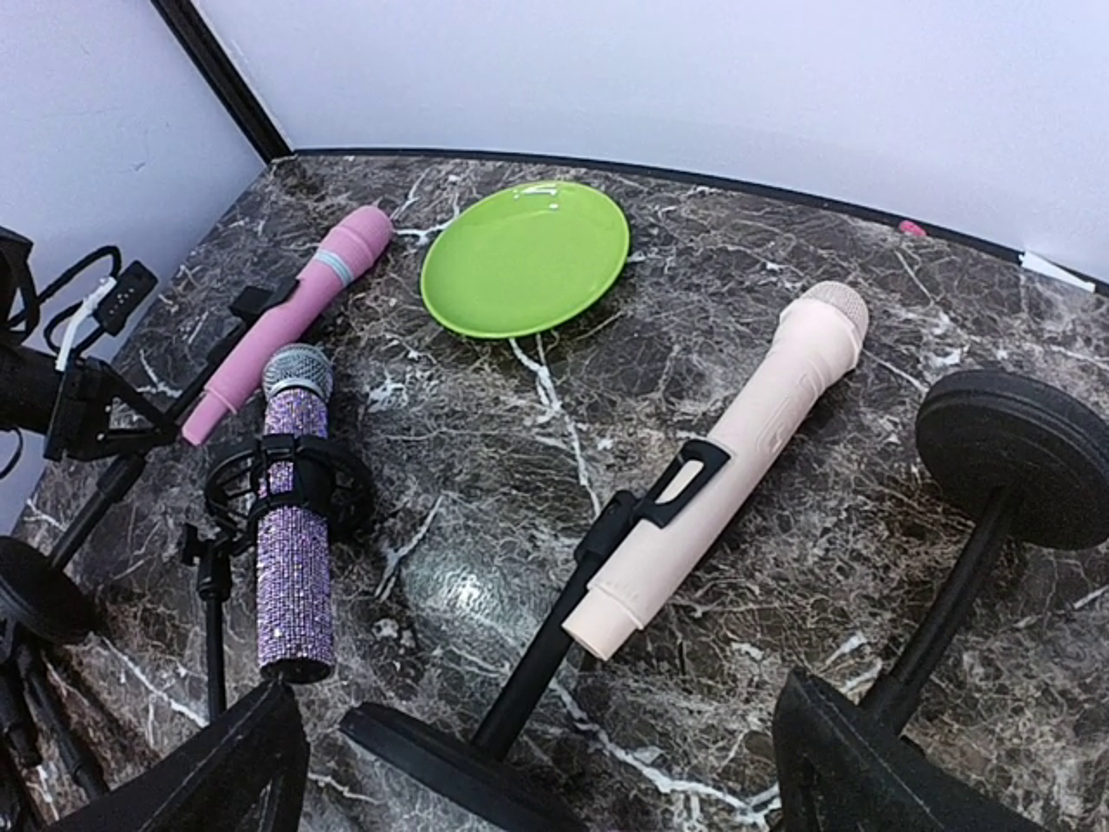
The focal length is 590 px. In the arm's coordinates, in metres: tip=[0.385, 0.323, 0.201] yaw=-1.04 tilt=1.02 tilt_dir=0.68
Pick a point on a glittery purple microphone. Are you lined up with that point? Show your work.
Glittery purple microphone: at (295, 571)
Where the gripper would land if lowered vertically: (641, 734)
Error right in the picture ≈ -0.154 m
Error up in the picture ≈ 0.072 m
Picture right, in the arm's axes = (cos(yaw), sin(yaw)) = (cos(-1.04), sin(-1.04)) = (0.506, -0.862)
Picture up, in the arm's axes = (-sin(yaw), cos(yaw)) = (0.862, 0.506)
Move = error right × picture right + error up × picture up = -0.154 × (0.506, -0.862) + 0.072 × (0.862, 0.506) = (-0.016, 0.169) m
Target = tip + move = (0.385, 0.323) + (-0.016, 0.169) = (0.369, 0.492) m
Length of the move = √((-0.016)² + 0.169²) = 0.170 m
Lined up (within 0.02 m)? 0.170 ≥ 0.02, so no
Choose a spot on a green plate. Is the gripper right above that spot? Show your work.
Green plate: at (529, 255)
Where the gripper would land if lowered vertically: (641, 734)
Error right in the picture ≈ -0.052 m
Error up in the picture ≈ 0.309 m
Picture right, in the arm's axes = (cos(yaw), sin(yaw)) = (cos(-1.04), sin(-1.04)) = (0.506, -0.862)
Picture up, in the arm's axes = (-sin(yaw), cos(yaw)) = (0.862, 0.506)
Move = error right × picture right + error up × picture up = -0.052 × (0.506, -0.862) + 0.309 × (0.862, 0.506) = (0.240, 0.201) m
Target = tip + move = (0.385, 0.323) + (0.240, 0.201) = (0.625, 0.524) m
Length of the move = √(0.240² + 0.201²) = 0.313 m
Lined up (within 0.02 m)? 0.313 ≥ 0.02, so no
